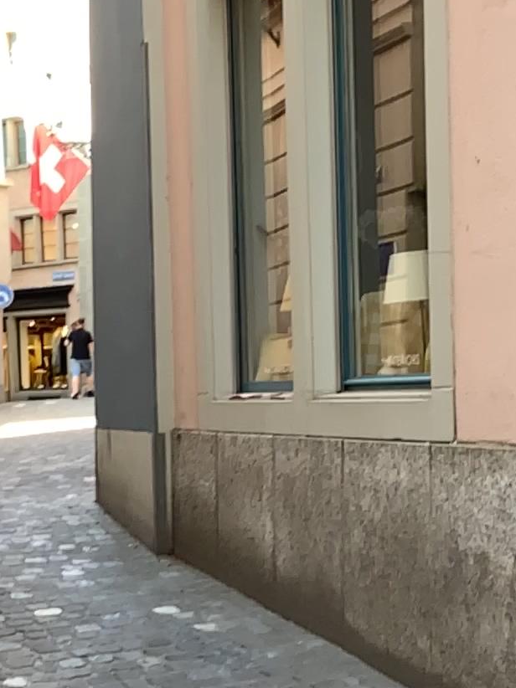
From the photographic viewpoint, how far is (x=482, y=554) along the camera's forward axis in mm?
4007

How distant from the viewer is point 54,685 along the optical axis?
439 centimetres

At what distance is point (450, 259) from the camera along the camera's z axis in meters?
4.21

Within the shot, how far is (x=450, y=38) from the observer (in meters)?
4.21

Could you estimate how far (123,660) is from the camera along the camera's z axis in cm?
470

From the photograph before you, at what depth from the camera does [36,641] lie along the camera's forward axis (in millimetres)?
4898

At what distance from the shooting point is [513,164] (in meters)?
3.91

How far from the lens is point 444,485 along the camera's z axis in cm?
422
